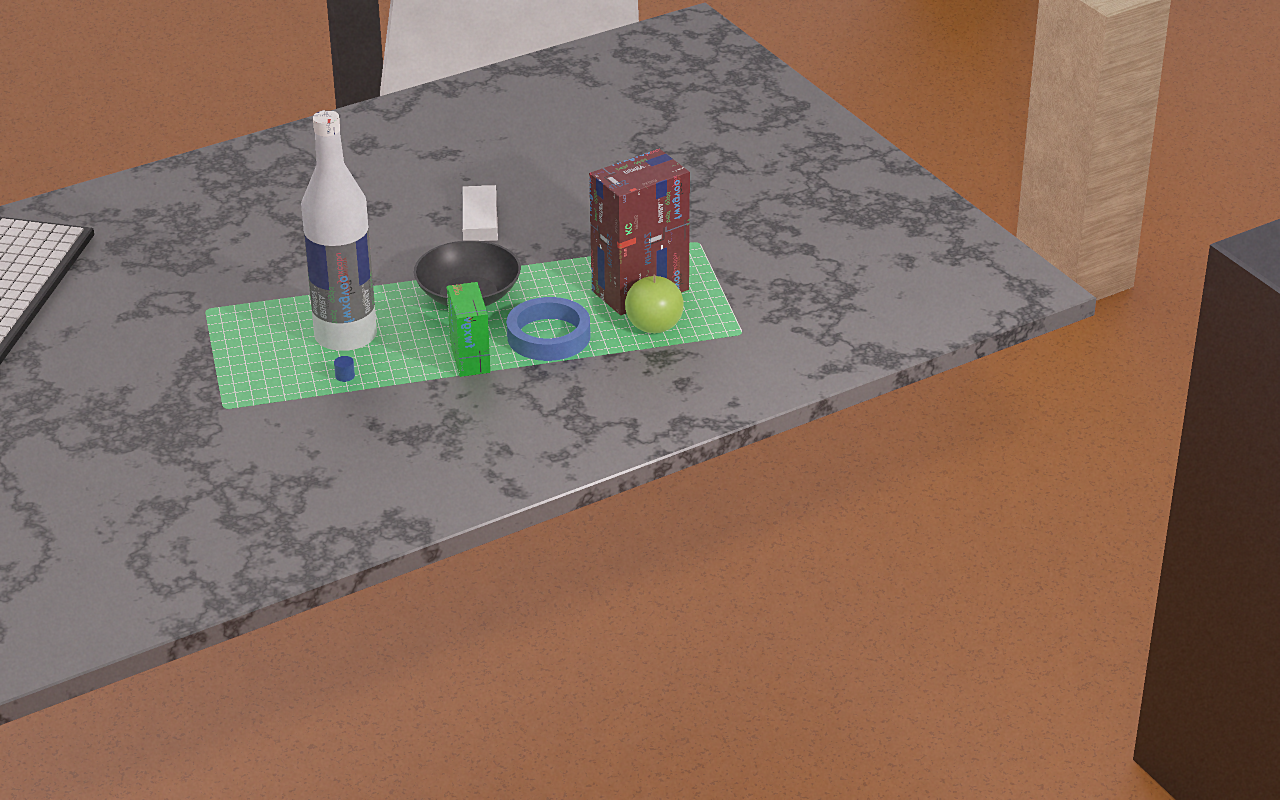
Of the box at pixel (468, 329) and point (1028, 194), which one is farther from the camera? point (1028, 194)
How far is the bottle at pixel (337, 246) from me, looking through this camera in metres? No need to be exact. 3.0 m
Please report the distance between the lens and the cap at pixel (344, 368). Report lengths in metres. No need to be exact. 3.0 m
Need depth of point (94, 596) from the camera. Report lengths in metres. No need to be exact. 2.7 m
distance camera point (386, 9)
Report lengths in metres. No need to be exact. 5.5 m
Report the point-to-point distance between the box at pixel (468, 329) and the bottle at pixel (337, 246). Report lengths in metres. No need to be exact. 0.2 m
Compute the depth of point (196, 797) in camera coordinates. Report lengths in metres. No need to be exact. 3.6 m
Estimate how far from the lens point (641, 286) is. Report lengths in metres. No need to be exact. 3.1 m
